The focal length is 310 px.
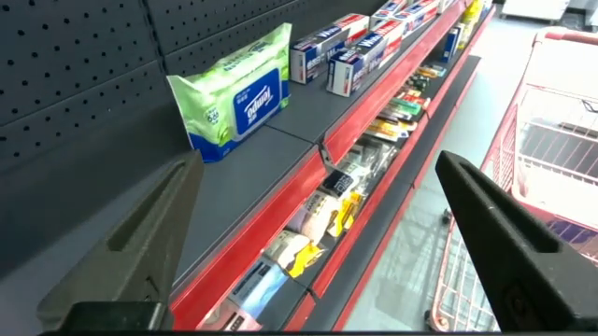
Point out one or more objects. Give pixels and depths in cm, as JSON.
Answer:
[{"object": "wet wipes", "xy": [237, 98], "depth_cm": 36.6}]

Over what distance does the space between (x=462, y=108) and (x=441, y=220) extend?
966mm

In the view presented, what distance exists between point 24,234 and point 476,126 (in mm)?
2155

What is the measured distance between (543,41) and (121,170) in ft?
3.42

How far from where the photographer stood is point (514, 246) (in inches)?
3.26

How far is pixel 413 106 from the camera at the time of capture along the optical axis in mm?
1181

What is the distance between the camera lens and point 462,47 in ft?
5.03

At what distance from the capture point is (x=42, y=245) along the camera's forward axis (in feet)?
1.06

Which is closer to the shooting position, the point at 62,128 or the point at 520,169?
the point at 62,128

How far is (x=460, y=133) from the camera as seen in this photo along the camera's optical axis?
73.50 inches

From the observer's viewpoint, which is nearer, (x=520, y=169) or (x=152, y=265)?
(x=152, y=265)

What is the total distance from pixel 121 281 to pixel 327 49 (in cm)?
54.5

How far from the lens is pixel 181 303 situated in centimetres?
26.9

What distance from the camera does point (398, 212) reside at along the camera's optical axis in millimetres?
1322

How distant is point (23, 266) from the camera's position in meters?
0.31

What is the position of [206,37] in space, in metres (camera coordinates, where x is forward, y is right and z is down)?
(0.601, -0.180, -0.266)

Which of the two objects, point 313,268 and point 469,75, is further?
point 469,75

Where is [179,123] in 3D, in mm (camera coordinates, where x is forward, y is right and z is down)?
(464, -179, -75)
